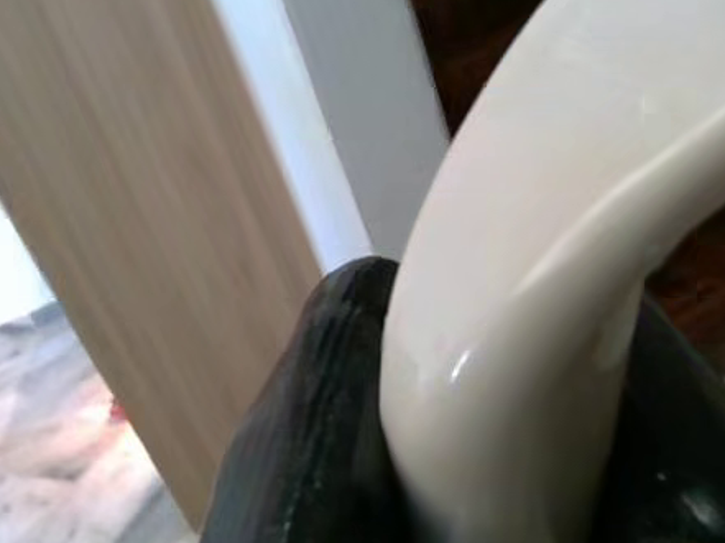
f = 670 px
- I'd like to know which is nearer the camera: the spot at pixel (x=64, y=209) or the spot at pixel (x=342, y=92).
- the spot at pixel (x=342, y=92)
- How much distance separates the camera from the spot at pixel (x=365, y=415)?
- 0.062 meters
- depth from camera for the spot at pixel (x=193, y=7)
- 1.039 meters
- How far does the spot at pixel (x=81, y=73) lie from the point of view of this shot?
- 1.020 meters
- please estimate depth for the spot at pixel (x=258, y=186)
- 1.155 meters
